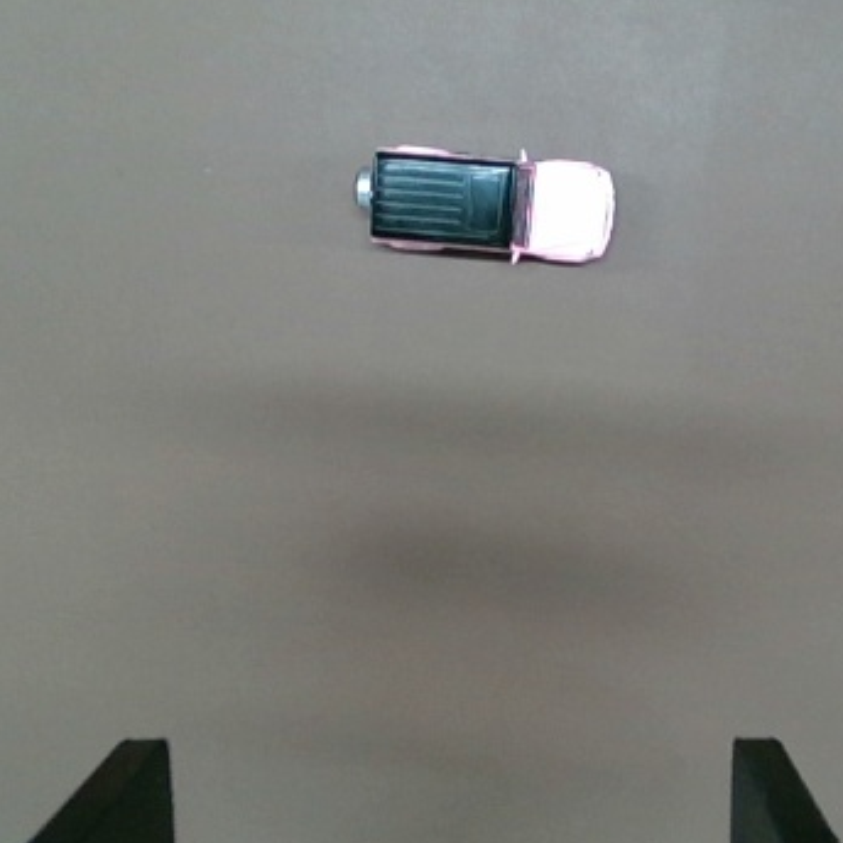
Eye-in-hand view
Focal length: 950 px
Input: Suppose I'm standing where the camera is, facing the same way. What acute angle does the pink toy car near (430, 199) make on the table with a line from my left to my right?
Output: 3°
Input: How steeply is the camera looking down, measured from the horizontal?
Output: 76°
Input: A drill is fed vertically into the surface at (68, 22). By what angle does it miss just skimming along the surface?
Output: 90°
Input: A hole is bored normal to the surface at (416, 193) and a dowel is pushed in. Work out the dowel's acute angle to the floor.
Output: 89°
